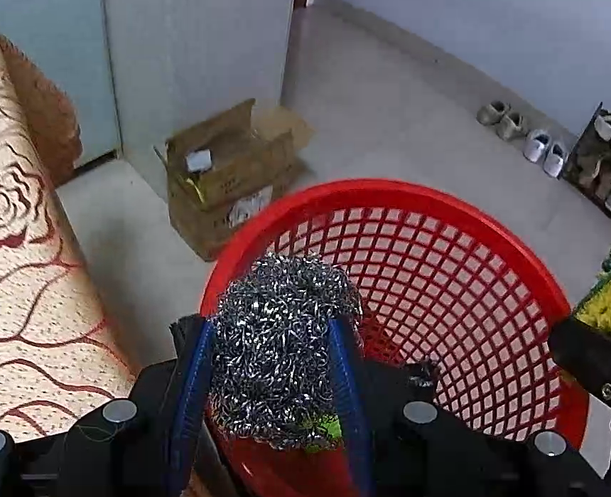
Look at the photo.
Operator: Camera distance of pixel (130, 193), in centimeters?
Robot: roughly 109 centimeters
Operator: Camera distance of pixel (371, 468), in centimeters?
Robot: roughly 7 centimeters
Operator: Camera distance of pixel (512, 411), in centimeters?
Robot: roughly 24 centimeters
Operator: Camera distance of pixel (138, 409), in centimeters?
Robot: roughly 8 centimeters
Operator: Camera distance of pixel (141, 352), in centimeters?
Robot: roughly 85 centimeters
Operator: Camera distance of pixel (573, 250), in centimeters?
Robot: roughly 124 centimeters
